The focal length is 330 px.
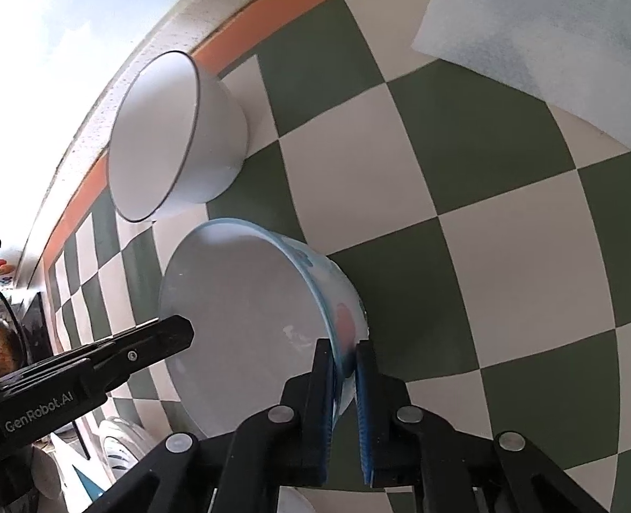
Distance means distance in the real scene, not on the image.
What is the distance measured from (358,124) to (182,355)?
160mm

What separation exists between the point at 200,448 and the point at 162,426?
29.7cm

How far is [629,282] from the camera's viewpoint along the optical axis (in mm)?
103

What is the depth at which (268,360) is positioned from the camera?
187 mm

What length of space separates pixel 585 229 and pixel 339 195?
0.128 m

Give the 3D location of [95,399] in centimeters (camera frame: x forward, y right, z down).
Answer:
(9.8, -8.5, 5.3)

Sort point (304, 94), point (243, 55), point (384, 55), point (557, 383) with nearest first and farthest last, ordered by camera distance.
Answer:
point (557, 383) < point (384, 55) < point (304, 94) < point (243, 55)

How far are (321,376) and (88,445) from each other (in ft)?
2.396

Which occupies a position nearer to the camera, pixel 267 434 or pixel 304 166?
pixel 267 434

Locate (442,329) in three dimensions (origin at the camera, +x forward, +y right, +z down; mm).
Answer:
(153, 62, 36)

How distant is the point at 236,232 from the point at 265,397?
9.8 centimetres

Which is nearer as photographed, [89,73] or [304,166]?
[304,166]

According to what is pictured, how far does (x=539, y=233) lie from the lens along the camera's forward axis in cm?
12.7

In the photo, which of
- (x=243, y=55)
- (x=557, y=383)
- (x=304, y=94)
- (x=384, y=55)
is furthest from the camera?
(x=243, y=55)

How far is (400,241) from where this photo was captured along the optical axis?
163 millimetres

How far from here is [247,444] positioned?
65 mm

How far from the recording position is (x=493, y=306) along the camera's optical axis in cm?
14.0

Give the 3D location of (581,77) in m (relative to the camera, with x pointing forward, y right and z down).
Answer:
(0.103, 0.125, -0.088)

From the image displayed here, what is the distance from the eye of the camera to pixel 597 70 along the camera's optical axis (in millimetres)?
97

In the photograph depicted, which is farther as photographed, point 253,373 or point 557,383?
point 253,373

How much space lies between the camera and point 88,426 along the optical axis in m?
0.461

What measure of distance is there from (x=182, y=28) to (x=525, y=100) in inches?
10.27

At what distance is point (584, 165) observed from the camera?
4.45 inches
